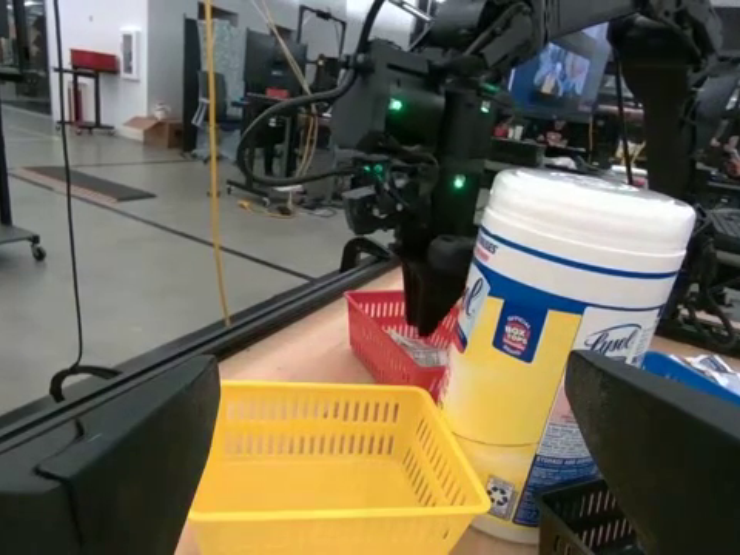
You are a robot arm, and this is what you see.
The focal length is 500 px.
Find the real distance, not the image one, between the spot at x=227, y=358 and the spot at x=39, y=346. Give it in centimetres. 154.5 cm
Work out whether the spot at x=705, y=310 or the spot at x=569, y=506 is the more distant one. the spot at x=705, y=310
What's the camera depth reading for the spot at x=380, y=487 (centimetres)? 32.7 cm
